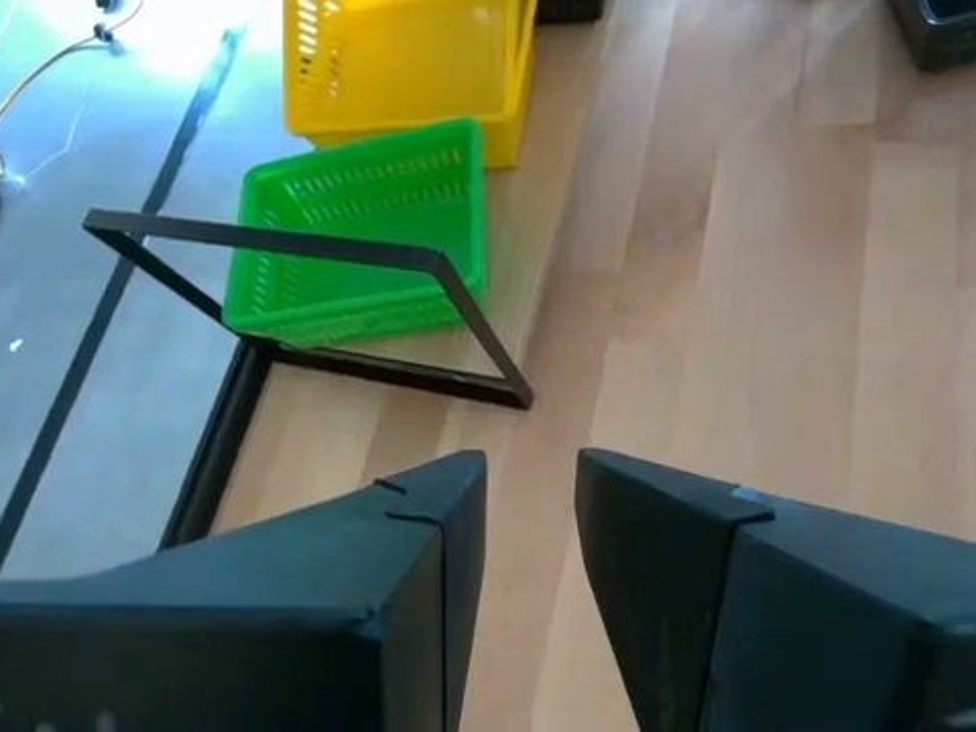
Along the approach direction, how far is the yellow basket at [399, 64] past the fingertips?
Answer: About 0.432 metres.
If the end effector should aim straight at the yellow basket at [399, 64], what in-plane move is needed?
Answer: 0.065 metres to the left / 0.104 metres up.
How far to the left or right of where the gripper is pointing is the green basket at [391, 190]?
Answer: 0.064 metres to the left.
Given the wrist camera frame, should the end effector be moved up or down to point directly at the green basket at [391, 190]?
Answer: Up.
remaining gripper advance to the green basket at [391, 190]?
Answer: About 0.353 metres.
